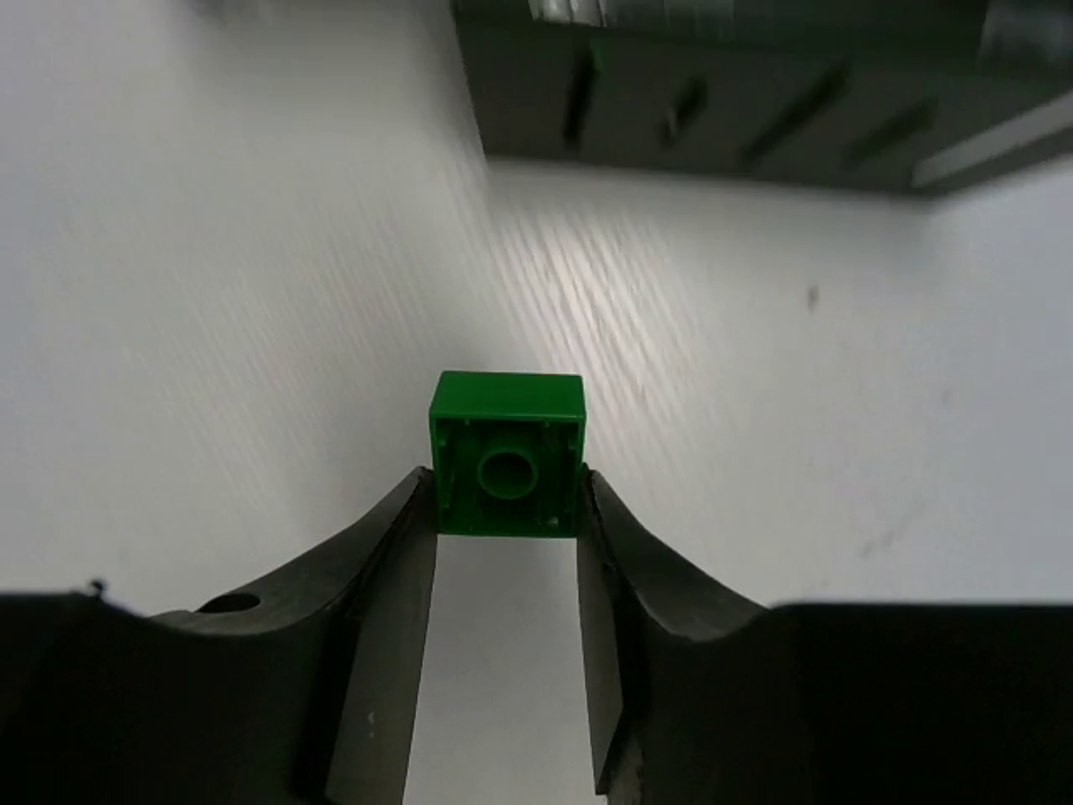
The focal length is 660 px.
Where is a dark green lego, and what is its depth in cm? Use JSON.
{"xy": [508, 431], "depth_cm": 14.4}
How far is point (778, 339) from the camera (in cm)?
27.7
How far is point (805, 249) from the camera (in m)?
0.273
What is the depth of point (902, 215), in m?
0.272
